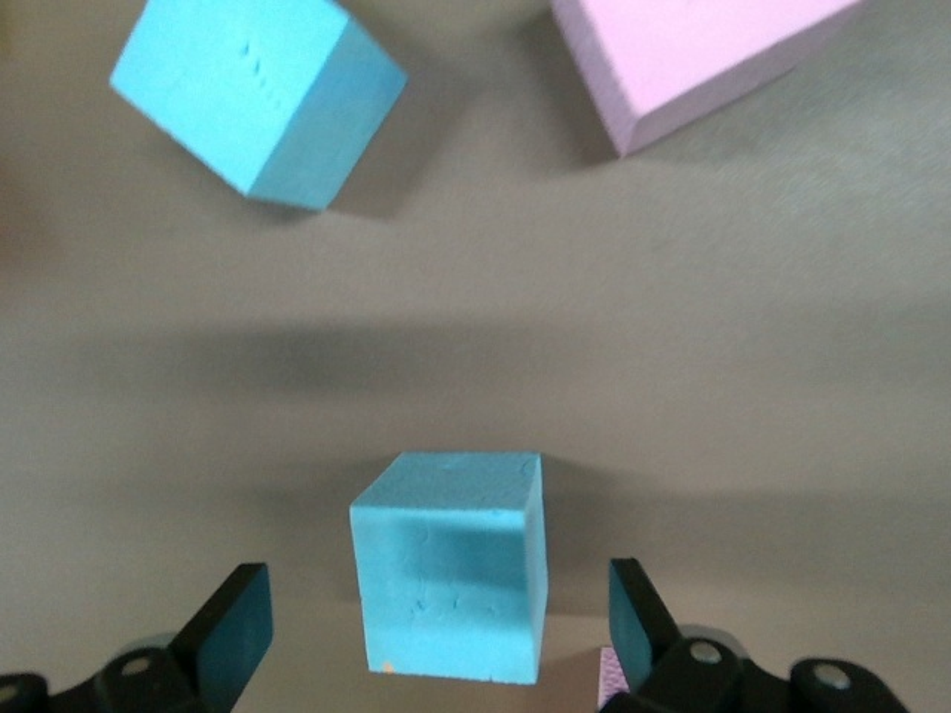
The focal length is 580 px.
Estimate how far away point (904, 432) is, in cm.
20.6
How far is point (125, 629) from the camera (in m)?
0.293
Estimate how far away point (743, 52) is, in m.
0.145
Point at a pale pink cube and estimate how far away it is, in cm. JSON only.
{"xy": [661, 63], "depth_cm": 14.9}
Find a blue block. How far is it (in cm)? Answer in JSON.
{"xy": [448, 526], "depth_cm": 18.4}
